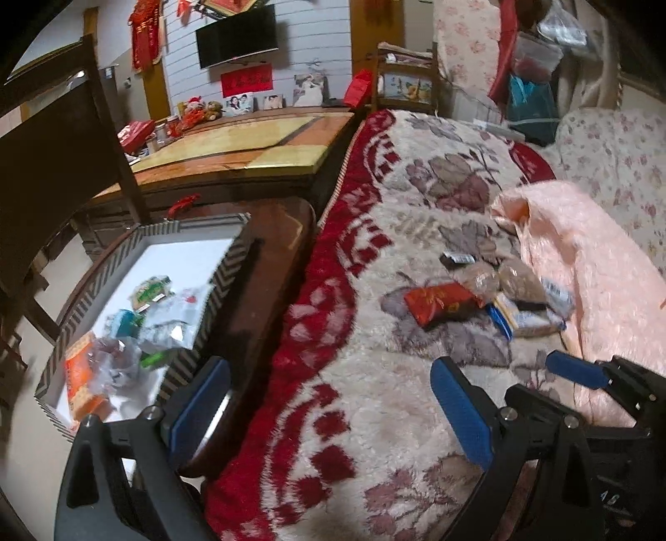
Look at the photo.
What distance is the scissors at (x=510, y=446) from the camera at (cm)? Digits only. No scissors in this image.
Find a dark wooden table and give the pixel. (x=274, y=266)
